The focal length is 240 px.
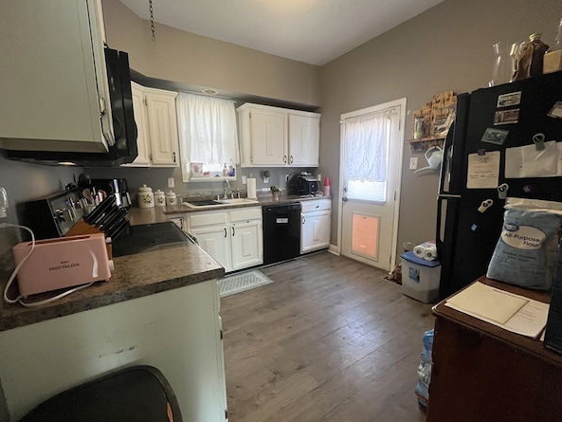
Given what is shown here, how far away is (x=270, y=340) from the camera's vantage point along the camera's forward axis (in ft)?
6.21

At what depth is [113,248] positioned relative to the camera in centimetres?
127

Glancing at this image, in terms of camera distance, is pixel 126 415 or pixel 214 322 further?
pixel 214 322

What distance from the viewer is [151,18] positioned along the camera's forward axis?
226 centimetres

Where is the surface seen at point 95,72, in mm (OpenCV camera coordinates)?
(-557, -414, 730)

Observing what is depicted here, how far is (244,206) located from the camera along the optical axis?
307 cm

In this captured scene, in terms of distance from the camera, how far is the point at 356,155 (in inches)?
133

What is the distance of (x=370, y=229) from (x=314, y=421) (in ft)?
8.07

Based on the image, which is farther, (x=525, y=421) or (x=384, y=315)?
(x=384, y=315)

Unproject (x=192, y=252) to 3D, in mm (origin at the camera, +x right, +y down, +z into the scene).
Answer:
(-425, 201, 1161)

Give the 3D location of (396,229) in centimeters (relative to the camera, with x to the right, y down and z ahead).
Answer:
(141, 23, 299)

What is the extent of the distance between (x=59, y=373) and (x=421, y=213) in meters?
3.05

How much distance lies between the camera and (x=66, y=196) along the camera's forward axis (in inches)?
52.3

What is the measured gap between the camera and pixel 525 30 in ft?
6.34

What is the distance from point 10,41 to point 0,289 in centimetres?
68

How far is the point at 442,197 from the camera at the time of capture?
71.9 inches

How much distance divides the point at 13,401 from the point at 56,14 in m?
1.13

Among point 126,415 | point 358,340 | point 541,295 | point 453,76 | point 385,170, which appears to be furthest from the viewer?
point 385,170

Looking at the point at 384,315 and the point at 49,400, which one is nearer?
the point at 49,400

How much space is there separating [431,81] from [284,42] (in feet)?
5.76

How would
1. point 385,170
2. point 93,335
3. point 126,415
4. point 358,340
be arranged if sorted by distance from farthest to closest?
point 385,170 > point 358,340 > point 93,335 > point 126,415

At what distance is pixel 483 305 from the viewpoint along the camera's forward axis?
2.95 ft

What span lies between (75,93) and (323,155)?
353 centimetres
